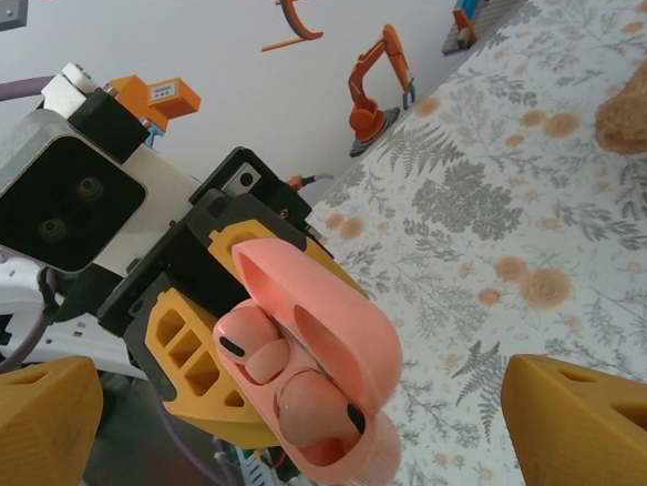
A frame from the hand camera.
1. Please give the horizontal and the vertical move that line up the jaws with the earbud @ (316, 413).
Right 0.1 in, down 0.3 in.
